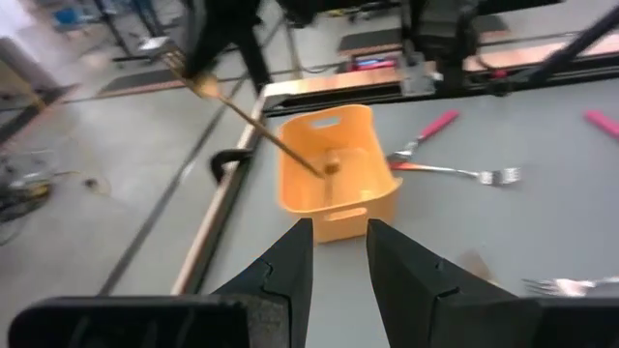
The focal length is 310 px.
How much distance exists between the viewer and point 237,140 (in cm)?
227.8

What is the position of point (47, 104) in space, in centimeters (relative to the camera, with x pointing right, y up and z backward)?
(-310.2, 84.6, -363.6)

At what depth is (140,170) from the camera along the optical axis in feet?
7.329

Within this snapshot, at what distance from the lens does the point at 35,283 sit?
5.329 feet

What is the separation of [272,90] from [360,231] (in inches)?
18.81

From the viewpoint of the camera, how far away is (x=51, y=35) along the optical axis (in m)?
4.129

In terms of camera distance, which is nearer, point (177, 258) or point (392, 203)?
point (392, 203)

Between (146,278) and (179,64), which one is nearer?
(179,64)

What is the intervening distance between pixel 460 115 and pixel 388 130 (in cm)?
12.5

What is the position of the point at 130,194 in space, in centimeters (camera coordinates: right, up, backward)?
(-119.4, -11.7, -204.1)

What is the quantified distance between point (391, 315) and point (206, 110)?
2.895m

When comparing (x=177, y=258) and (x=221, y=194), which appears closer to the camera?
(x=221, y=194)

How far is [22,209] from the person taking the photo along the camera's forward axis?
214.1 cm

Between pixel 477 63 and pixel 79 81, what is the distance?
4.835m

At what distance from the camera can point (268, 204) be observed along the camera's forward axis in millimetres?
472

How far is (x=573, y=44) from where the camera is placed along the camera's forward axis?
19.81 inches

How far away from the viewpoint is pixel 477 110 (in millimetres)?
534

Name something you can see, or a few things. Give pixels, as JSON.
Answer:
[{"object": "gold fork", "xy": [253, 120]}]
